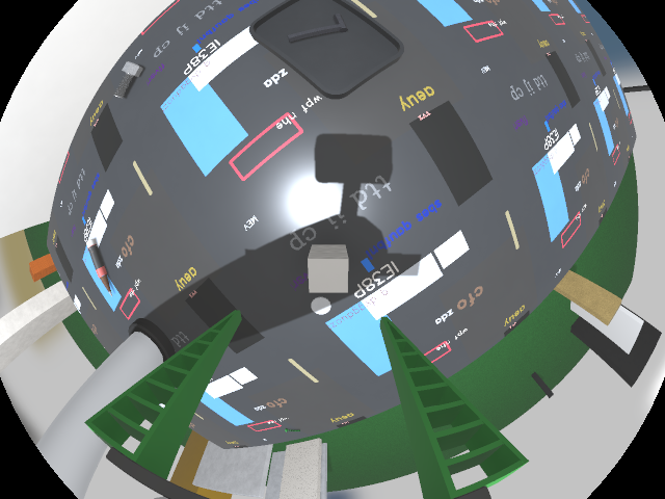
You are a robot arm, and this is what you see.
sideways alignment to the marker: 338 mm to the left.
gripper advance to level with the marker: 68 mm.
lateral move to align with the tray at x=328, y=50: 12 mm to the right.
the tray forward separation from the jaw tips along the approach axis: 75 mm.
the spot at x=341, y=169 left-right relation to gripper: Right.
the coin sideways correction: 3 mm to the right.
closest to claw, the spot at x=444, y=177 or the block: The block.
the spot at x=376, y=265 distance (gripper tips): 100 mm.
